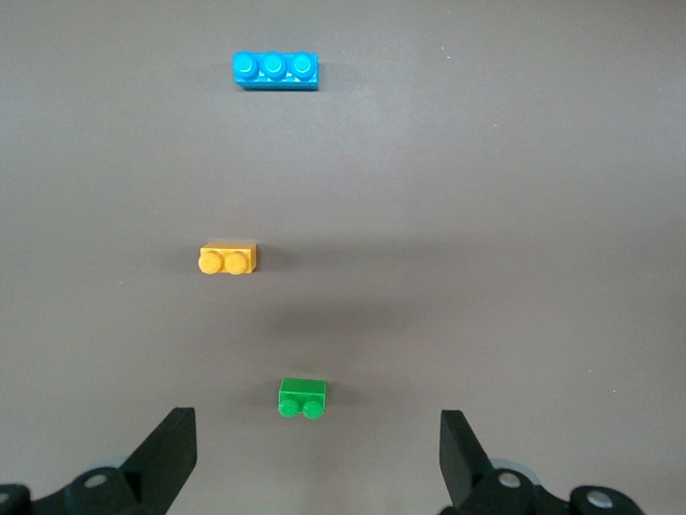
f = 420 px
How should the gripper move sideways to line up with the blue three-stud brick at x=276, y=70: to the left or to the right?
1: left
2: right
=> 1
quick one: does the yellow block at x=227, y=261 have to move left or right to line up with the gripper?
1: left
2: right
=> 2
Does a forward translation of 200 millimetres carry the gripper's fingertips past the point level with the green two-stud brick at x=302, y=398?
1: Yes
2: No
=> 2
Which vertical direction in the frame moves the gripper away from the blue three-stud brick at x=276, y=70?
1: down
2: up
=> 1
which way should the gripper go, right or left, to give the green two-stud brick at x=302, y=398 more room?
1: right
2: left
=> 1
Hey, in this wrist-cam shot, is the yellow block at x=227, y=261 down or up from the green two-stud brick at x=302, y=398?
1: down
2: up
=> 2
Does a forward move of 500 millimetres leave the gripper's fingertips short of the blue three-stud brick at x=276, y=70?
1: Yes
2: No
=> 2
